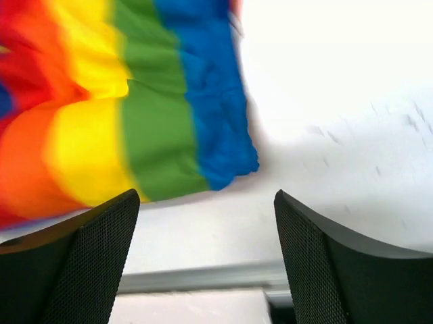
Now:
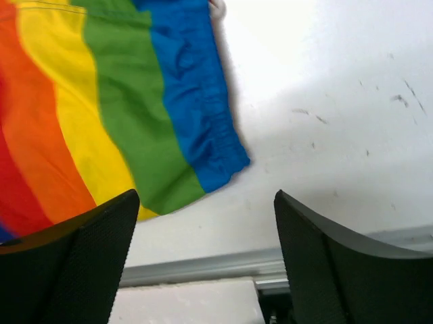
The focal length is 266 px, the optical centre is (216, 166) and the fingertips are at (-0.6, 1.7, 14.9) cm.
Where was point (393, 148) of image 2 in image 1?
[403, 168]
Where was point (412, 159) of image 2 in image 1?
[422, 180]
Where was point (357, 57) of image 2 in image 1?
[370, 86]
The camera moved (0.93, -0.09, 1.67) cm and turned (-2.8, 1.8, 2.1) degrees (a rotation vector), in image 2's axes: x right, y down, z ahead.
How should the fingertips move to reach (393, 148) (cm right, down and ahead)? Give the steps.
In image 1: (403, 168)
Lens distortion: small
Corrected for the turn = (403, 168) rotated by (2.8, -1.8, -2.1) degrees = (391, 149)
Parallax in x = 391 − 393 = -2 px, too small to triangulate
Estimated depth ≈ 24.8 cm
Right of the camera ≈ 16.7 cm
Down from the camera ≈ -1.7 cm
From the fingertips = (right, down, depth) − fingertips = (16.7, -1.7, 24.8) − (-0.6, 1.7, 14.9) = (17.3, -3.4, 9.9) cm
Is that point where the fingertips would close? no
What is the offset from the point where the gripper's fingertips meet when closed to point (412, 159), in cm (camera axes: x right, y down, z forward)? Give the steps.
In image 1: (422, 180)
Lens distortion: small
Corrected for the turn = (422, 180) rotated by (2.8, -1.8, -2.1) degrees = (409, 160)
Parallax in x = 409 − 412 = -3 px, too small to triangulate
Estimated depth ≈ 24.6 cm
Right of the camera ≈ 18.4 cm
Down from the camera ≈ -0.6 cm
From the fingertips = (right, down, depth) − fingertips = (18.4, -0.6, 24.6) − (-0.6, 1.7, 14.9) = (19.0, -2.3, 9.7) cm
Is that point where the fingertips would close? no
